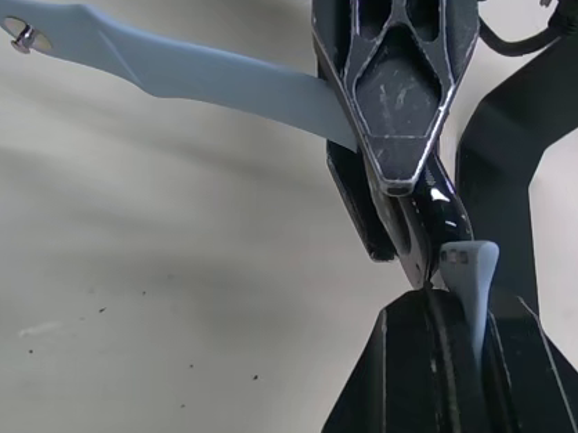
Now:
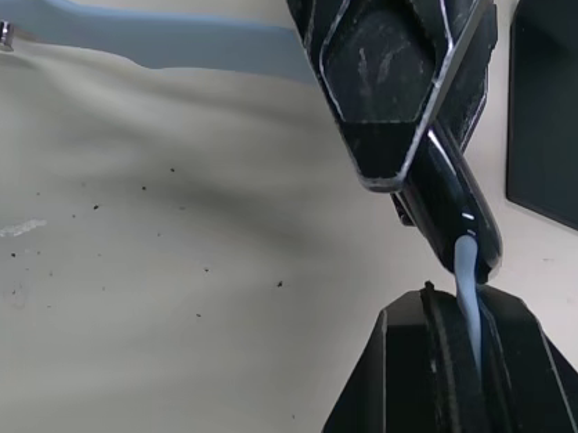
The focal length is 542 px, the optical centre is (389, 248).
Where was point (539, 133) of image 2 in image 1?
hidden
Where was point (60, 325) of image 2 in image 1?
[66, 412]
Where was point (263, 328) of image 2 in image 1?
[239, 417]
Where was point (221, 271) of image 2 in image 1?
[206, 366]
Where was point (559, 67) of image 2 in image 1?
[496, 187]
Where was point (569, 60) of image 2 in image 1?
[505, 181]
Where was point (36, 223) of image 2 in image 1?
[52, 322]
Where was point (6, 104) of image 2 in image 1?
[34, 220]
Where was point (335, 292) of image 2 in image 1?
[302, 385]
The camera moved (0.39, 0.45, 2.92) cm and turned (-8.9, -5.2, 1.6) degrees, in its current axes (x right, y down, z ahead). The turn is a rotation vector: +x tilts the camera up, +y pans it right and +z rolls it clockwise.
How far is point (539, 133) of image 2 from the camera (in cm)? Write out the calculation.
Match in image 1: hidden, so can't triangulate
Depth ≈ 22.4 cm
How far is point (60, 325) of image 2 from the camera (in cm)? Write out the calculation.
Match in image 1: (66, 412)
Lens distortion: small
Corrected for the turn = (66, 412) rotated by (8.9, 5.2, -1.6) degrees = (142, 326)
Parallax in x = 142 - 60 = 82 px
Pixels from centre = 142 - 389 = -247 px
Depth = (focal length * move right - pixels from centre * move ahead) / parallax = (542 * 0.39 - (-247) * 2.92) / 82 = (211.38 - (-721.24)) / 82 = 932.62 / 82 = 11.4 cm
